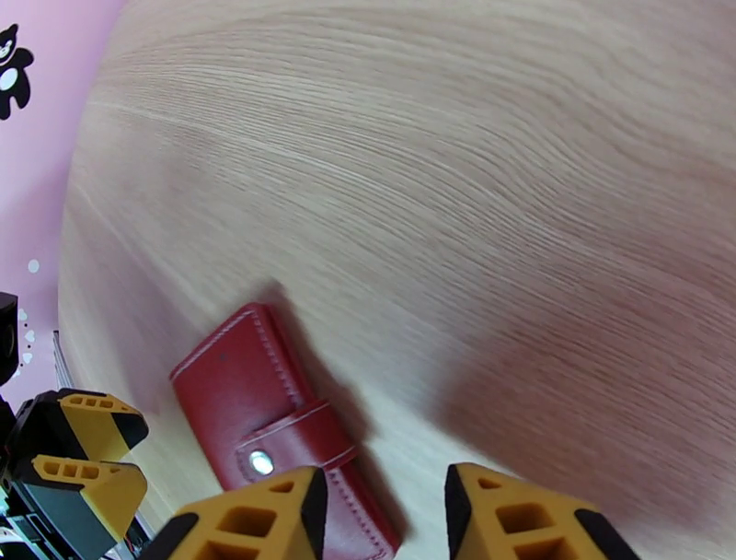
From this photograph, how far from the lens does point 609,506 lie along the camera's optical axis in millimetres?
79

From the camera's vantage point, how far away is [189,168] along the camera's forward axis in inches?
6.65

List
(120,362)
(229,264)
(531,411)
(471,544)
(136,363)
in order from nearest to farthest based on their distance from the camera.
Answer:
(471,544), (531,411), (229,264), (136,363), (120,362)

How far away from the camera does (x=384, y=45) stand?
0.108 metres

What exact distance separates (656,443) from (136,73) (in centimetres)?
37.9

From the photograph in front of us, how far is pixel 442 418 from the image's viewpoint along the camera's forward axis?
10.6 centimetres

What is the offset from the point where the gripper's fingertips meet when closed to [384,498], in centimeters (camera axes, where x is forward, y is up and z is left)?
(2.9, -2.3, 0.2)

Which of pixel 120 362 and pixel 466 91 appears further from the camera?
pixel 120 362

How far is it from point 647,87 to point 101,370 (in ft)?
1.353

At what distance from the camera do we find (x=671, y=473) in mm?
70

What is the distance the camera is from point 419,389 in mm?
109

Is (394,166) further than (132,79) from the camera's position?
No

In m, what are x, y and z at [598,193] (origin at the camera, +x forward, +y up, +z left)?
(0.080, 0.023, -0.052)

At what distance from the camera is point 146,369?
0.697ft

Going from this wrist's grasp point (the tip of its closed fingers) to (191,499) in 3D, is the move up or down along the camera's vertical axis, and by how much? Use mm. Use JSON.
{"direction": "down", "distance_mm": 88}

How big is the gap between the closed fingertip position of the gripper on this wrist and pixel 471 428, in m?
0.027

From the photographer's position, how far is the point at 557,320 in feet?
0.289

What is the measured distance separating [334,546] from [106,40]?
0.598 meters

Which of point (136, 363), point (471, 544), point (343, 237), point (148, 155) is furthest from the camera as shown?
point (136, 363)

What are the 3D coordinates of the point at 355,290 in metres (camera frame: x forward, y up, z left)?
(0.119, 0.000, 0.008)

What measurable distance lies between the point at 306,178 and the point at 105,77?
15.04 inches

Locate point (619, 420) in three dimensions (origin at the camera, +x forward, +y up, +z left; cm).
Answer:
(7.9, -3.3, -6.0)

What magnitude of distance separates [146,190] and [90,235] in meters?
0.152

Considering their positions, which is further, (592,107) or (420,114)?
(420,114)

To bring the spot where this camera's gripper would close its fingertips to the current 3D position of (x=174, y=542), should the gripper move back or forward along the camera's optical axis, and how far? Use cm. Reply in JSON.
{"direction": "back", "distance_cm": 3.9}

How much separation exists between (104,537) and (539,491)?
0.625 ft

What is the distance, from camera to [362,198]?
0.379ft
